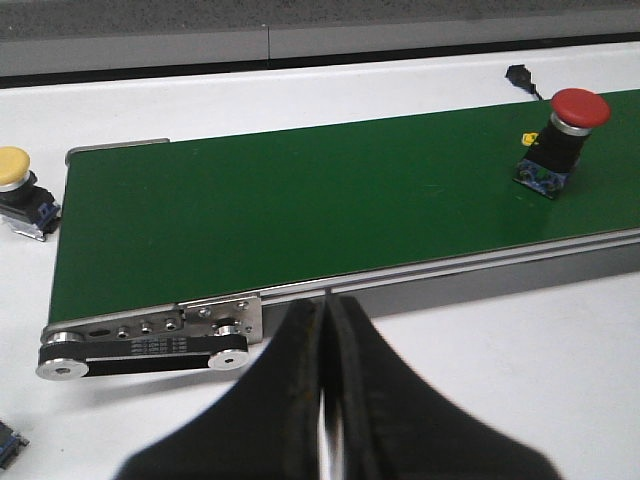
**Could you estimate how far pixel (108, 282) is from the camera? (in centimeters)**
Maybe 31.8 cm.

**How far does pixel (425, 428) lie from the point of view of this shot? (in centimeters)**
About 6.6 cm.

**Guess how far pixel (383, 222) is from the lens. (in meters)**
It's about 0.358 m away.

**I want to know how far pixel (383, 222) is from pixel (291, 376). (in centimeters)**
~28.2 cm

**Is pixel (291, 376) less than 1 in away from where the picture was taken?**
No

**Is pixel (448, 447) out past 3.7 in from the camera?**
No

